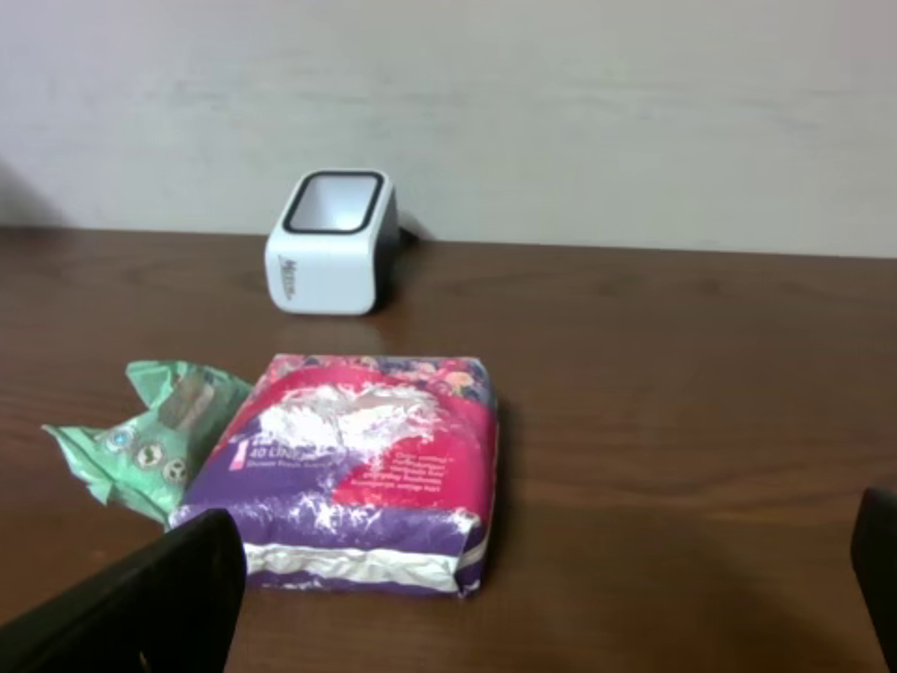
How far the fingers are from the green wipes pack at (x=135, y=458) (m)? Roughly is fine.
Approximately 0.27 m.

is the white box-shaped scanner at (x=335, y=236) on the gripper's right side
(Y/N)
N.

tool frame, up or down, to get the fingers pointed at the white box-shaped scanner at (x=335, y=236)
To aim directly at the white box-shaped scanner at (x=335, y=236), the end effector must shift, in its own frame, down.

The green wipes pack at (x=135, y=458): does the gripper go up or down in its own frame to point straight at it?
In gripper coordinates, the vertical direction toward the green wipes pack at (x=135, y=458) is down.

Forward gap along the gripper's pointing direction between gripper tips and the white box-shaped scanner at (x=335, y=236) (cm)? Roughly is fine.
The white box-shaped scanner at (x=335, y=236) is 39 cm ahead.

